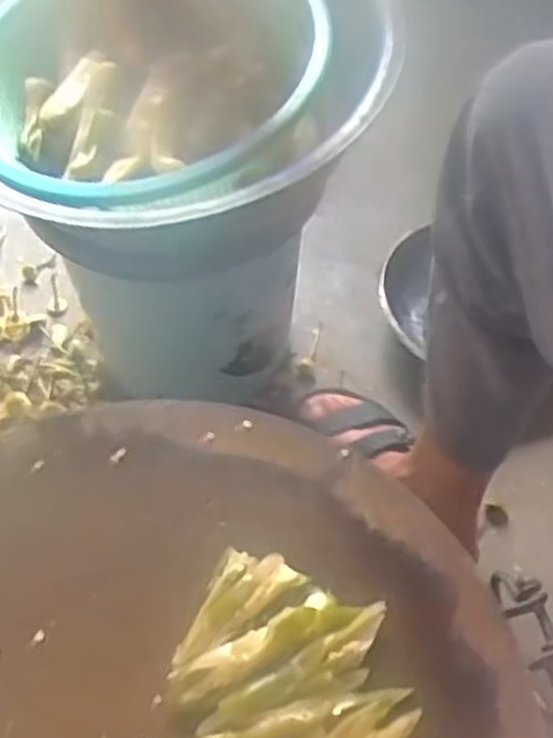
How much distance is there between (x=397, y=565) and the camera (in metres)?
0.416

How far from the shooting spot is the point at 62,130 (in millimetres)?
663

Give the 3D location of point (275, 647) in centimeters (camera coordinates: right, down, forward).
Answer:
(0.0, 12.0, 37.2)

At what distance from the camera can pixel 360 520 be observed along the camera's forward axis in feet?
1.404

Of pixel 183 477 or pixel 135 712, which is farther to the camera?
pixel 183 477

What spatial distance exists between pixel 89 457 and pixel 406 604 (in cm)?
17.7

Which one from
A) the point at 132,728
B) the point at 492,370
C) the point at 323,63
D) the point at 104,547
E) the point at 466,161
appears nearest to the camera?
the point at 132,728

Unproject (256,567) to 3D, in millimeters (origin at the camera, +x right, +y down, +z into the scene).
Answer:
(-9, 92, 398)

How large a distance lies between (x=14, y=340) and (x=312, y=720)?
26.43 inches

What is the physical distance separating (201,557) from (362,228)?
0.664 meters

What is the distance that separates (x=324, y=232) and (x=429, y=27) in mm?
689

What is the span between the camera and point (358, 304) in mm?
1037

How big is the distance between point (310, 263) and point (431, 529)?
624 millimetres

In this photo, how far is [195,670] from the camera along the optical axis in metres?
0.375

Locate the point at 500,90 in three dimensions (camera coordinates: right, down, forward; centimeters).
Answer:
(12.4, -15.4, 48.5)

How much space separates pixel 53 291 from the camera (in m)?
0.965

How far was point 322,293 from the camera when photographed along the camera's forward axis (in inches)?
40.14

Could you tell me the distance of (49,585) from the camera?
1.356ft

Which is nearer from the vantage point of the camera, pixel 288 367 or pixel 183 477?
pixel 183 477

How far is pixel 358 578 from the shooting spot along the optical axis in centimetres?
41.3

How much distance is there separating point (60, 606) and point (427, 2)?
1.322 m

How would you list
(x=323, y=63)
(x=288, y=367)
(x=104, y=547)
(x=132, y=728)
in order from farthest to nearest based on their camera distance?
1. (x=288, y=367)
2. (x=323, y=63)
3. (x=104, y=547)
4. (x=132, y=728)

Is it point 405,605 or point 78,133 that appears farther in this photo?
point 78,133
